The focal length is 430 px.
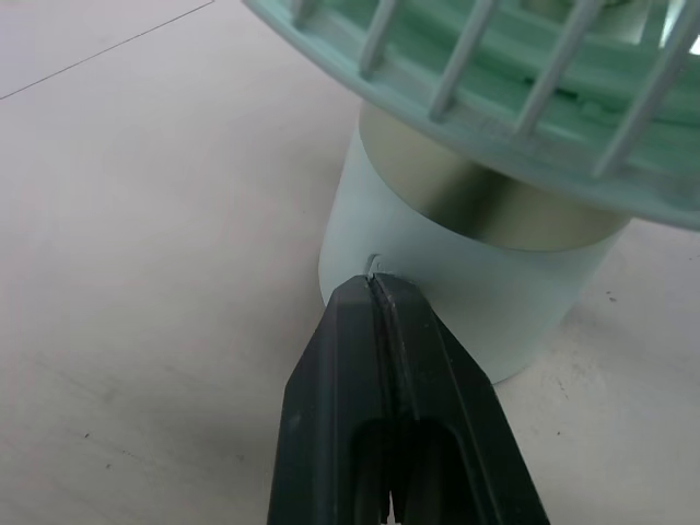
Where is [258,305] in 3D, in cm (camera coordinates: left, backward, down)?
(2.9, -13.3, 1.3)

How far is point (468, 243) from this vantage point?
84mm

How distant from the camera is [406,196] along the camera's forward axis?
0.280 feet

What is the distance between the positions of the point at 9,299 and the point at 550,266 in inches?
5.93

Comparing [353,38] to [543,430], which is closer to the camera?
[353,38]

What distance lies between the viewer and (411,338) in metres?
0.070

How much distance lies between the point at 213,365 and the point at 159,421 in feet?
0.064

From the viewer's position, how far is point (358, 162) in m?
0.098

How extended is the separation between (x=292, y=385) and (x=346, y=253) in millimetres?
50

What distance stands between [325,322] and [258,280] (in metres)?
0.067

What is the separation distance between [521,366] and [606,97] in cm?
9.0

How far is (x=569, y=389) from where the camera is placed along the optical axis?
0.416 ft

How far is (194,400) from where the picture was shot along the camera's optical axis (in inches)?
4.45

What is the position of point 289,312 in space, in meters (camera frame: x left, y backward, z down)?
(0.019, -0.132, 0.015)

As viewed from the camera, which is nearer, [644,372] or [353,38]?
[353,38]

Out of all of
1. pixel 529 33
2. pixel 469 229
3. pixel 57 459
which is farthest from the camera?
pixel 57 459

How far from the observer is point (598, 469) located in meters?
0.113

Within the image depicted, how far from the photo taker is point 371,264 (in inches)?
3.98

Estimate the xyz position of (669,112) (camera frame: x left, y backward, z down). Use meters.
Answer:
(-0.042, -0.055, -0.020)

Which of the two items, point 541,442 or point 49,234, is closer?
point 541,442

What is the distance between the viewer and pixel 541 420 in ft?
0.394

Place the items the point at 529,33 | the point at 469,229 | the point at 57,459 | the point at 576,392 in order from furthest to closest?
the point at 576,392, the point at 57,459, the point at 469,229, the point at 529,33

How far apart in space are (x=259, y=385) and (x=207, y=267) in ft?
0.150
